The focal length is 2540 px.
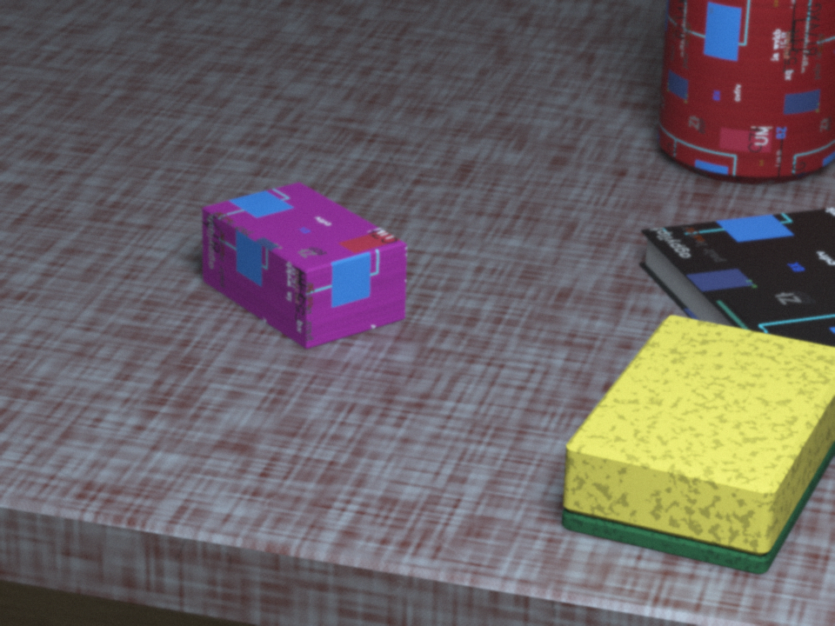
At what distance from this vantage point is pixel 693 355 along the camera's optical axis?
0.799m

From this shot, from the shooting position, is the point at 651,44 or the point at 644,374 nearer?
the point at 644,374

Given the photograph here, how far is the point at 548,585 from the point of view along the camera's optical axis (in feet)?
2.396

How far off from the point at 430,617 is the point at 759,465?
4.16 inches

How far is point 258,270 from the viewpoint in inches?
34.39

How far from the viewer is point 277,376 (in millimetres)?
844

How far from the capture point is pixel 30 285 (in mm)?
902

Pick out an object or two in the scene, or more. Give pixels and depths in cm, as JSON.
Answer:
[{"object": "box", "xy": [303, 264], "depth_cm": 85.2}]

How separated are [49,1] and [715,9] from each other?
35.5cm

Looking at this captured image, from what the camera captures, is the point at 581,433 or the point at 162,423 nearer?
the point at 581,433

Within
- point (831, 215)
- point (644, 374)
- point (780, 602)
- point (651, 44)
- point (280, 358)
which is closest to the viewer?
point (780, 602)

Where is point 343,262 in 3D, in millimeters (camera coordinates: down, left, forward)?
(-17, 25, 857)

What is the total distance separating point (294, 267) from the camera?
85.4cm

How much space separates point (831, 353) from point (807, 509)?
2.25 inches

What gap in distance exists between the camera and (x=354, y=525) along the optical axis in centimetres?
75.8

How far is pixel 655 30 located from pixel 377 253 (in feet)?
1.117

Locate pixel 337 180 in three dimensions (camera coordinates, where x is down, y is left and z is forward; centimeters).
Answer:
(-5.2, 3.2, 99.6)

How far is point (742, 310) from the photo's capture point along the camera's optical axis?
2.838 ft
